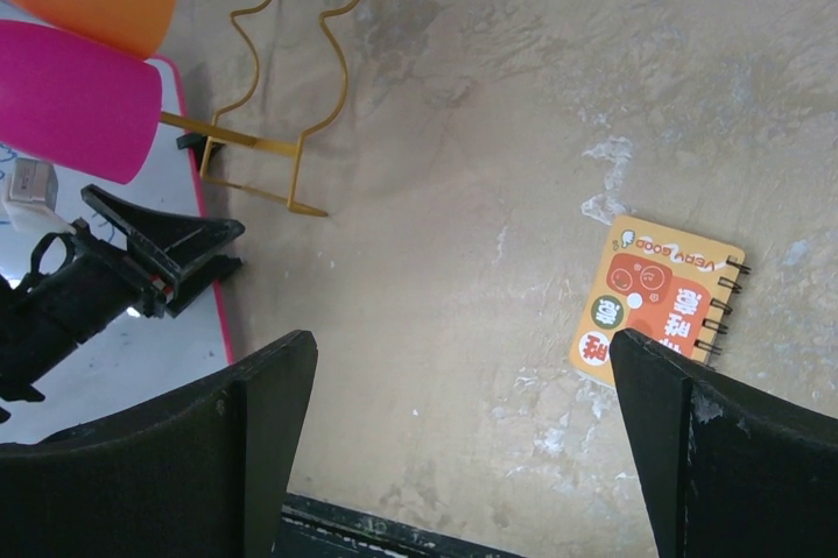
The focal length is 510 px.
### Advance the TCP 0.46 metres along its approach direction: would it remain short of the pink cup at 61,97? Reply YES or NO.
NO.

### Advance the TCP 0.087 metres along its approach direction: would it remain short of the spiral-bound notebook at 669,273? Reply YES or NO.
YES.

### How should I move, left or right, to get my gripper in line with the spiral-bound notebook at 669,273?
Right.

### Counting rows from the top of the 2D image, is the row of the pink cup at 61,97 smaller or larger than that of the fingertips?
Smaller.

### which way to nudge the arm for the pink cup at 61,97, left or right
Left.

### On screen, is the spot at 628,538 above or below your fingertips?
Below.

